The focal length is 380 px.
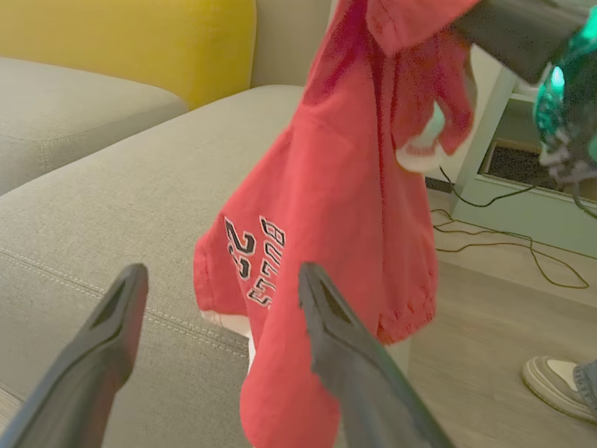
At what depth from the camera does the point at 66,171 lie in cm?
50.4

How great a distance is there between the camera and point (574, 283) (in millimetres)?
1190

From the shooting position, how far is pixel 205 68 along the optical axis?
106.8 centimetres

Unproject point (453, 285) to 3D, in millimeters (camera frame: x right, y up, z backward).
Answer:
(399, -161, -1075)

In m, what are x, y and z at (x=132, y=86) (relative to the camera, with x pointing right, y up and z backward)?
(-0.460, 0.387, -1.000)

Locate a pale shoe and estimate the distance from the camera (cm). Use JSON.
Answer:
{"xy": [555, 384], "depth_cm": 79.3}

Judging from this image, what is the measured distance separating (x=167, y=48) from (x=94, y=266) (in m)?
0.897

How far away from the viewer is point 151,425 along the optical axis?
1.191 feet

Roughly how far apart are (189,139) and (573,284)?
3.749ft

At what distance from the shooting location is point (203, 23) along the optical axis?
40.03 inches

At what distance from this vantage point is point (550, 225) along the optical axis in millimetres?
1337

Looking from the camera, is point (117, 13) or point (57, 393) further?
point (117, 13)

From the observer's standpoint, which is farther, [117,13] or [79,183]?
[117,13]

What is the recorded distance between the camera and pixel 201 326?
1.103 ft

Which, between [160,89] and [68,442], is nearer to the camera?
[68,442]

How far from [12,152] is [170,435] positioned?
0.615 m

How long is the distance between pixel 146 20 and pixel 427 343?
1117 mm

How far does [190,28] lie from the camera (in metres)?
1.017
